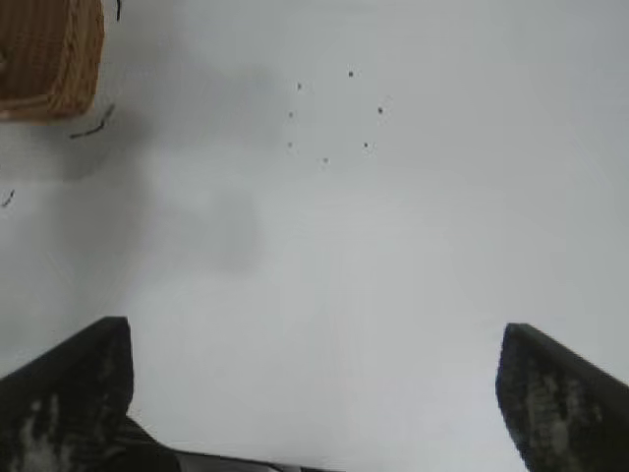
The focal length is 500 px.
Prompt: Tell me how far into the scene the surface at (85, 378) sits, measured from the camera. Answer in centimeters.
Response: Maybe 9.8 centimeters.

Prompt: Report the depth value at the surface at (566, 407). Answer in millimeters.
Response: Depth: 95 millimeters.

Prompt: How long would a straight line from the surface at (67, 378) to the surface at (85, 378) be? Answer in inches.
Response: Just about 0.3 inches.

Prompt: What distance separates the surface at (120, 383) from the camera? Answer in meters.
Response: Depth: 0.113 meters.

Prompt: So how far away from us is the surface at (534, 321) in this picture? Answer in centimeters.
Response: Maybe 34.6 centimeters.

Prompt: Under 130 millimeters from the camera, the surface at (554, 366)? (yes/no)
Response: yes

